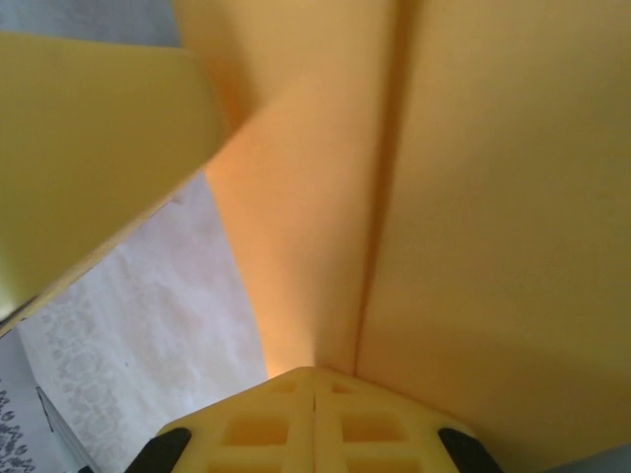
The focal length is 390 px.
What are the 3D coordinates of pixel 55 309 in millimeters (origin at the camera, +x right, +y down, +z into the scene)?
(-199, 53, 294)

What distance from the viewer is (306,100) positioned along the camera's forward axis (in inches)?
2.77

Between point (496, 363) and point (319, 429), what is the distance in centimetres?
3.0

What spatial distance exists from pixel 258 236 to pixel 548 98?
6.4 centimetres

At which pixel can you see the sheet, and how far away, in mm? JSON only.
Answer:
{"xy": [473, 197], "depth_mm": 56}

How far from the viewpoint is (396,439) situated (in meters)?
0.07

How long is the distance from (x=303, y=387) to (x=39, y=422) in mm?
629

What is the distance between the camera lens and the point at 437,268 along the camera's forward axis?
0.06 metres

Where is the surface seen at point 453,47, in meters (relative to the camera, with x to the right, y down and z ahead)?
(0.018, -0.026, 0.052)

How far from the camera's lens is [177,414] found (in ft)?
0.56

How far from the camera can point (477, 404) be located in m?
0.07

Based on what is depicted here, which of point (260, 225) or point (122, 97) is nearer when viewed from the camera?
point (122, 97)

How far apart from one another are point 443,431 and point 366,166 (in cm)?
4.5

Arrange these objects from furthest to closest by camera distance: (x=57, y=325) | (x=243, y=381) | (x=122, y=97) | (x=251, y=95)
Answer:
(x=57, y=325) > (x=243, y=381) > (x=251, y=95) > (x=122, y=97)

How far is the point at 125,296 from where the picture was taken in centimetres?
17.2

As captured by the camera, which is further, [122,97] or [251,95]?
[251,95]

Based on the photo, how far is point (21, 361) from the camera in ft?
1.66

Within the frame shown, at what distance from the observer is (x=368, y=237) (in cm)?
7.0
